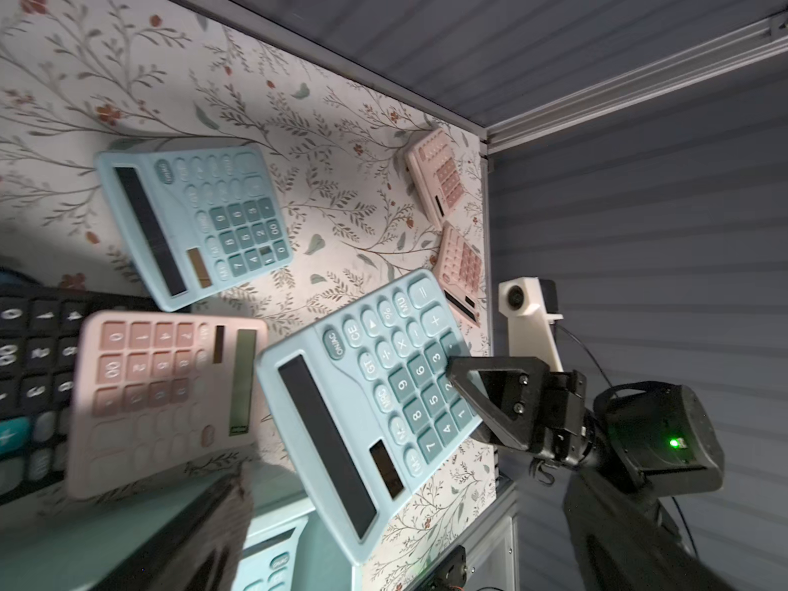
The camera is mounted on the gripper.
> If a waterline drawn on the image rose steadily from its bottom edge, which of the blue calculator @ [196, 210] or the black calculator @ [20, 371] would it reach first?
the black calculator
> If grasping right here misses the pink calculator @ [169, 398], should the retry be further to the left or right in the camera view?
left
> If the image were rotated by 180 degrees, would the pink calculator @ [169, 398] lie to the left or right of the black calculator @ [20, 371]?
left
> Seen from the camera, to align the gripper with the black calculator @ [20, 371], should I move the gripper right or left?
left
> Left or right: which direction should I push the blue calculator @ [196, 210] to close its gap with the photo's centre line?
right
